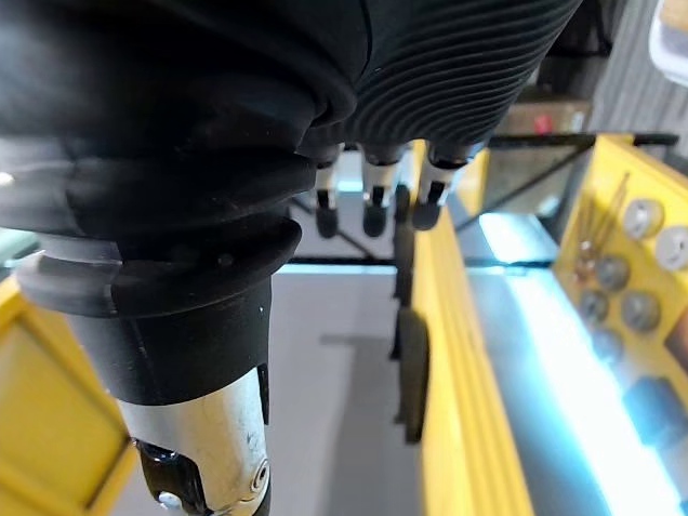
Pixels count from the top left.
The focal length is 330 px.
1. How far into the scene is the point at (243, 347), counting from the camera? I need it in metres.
0.073
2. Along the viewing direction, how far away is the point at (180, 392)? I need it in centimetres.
6.7
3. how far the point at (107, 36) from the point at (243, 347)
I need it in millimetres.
58
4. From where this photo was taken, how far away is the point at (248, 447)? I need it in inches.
3.4
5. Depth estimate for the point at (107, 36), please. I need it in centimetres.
3.6
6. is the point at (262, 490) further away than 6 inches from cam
No
